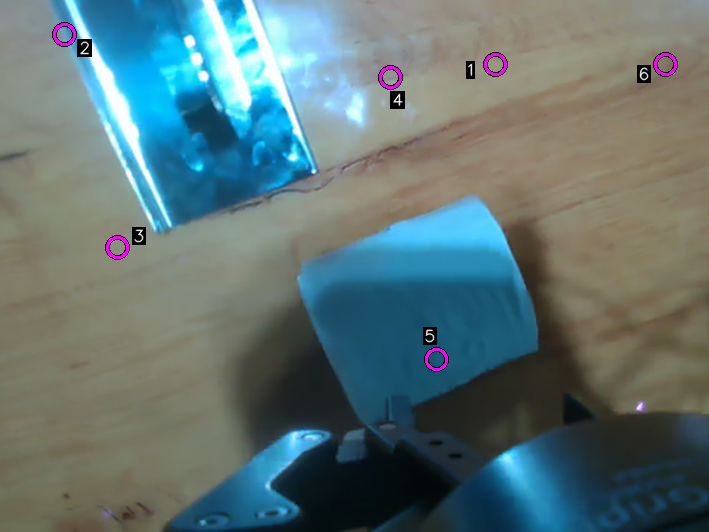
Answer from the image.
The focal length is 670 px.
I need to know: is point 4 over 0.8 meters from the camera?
nope
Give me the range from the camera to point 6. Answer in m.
0.416 meters
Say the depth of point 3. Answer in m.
0.407 meters
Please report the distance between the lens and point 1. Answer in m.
0.407 meters
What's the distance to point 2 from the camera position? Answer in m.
0.384 meters
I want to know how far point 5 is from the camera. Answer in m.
0.342 meters
